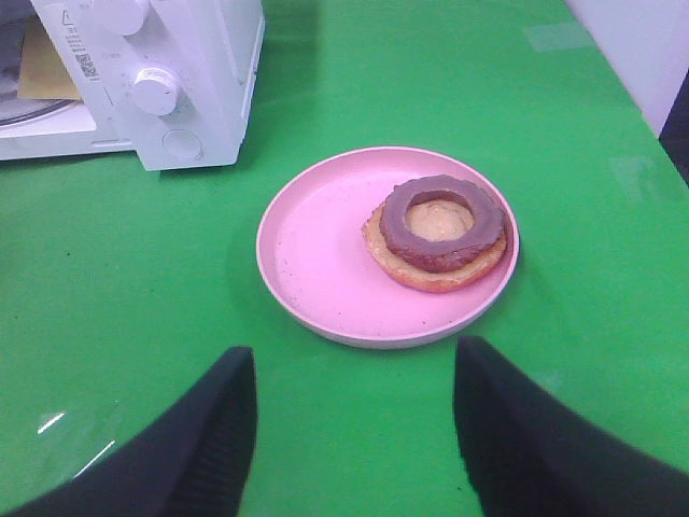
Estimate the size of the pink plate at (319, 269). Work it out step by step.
Real size ≈ 21.2 cm
Opposite edges: (256, 247), (518, 247)
Apparent size = 518 - 256 = 262 px
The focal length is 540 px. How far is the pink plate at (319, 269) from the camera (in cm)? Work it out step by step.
Depth = focal length × real size / apparent size = 540 × 21.2 / 262 = 43.7 cm
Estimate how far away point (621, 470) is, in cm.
6.9
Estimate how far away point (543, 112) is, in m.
0.574
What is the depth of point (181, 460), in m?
0.074
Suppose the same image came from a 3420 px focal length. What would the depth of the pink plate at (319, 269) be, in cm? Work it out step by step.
Depth = focal length × real size / apparent size = 3420 × 21.2 / 262 = 276.7 cm
